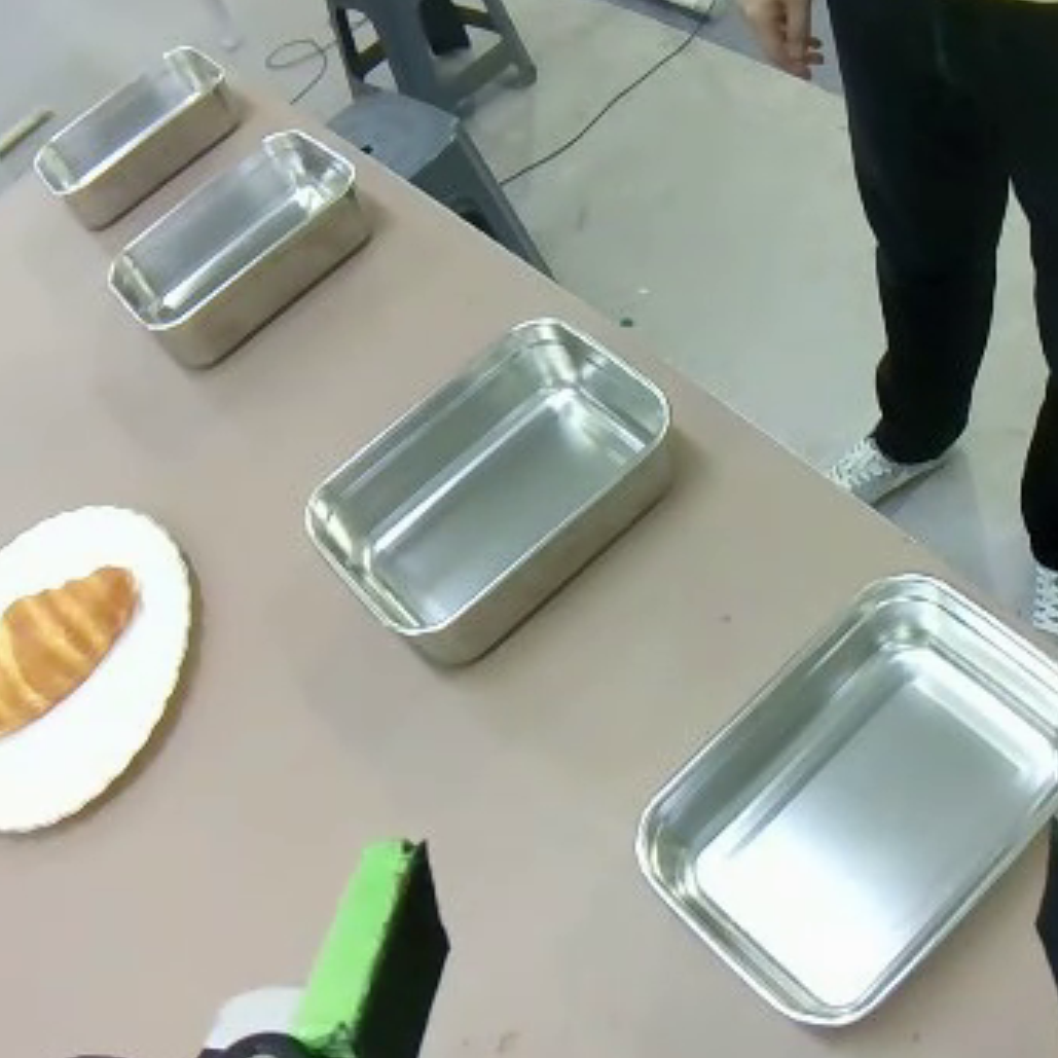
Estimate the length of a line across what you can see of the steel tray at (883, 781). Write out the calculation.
Physical span ≈ 18.8 cm
Edges: (716, 950), (1023, 643)
Span in pixels = √((1023 - 716)² + (950 - 643)²) = 434 px
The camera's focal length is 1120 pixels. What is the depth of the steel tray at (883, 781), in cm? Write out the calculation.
Distance = focal length × physical span / span in pixels = 1120 × 18.8 / 434 = 48.5 cm
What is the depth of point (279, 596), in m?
0.62
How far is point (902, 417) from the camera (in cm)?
149.3
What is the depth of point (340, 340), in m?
0.72
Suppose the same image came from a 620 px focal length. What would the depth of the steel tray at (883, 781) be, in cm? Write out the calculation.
Distance = focal length × physical span / span in pixels = 620 × 18.8 / 434 = 26.9 cm
